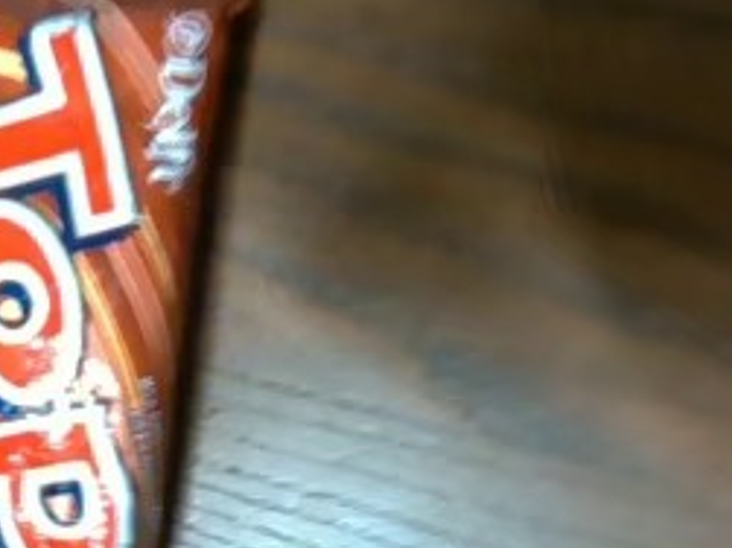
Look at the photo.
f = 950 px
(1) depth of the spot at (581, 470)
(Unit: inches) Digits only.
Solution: 5.7
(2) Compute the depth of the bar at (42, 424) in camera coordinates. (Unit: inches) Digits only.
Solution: 5.4
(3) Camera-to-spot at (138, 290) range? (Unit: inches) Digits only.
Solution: 5.3
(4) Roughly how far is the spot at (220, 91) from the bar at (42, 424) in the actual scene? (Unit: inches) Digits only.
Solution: 2.3
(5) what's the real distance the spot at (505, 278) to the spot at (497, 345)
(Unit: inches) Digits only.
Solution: 0.4
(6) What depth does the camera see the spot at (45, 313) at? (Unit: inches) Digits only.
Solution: 5.3
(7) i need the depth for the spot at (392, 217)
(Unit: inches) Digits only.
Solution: 5.8
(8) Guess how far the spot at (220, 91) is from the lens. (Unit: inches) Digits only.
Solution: 5.9
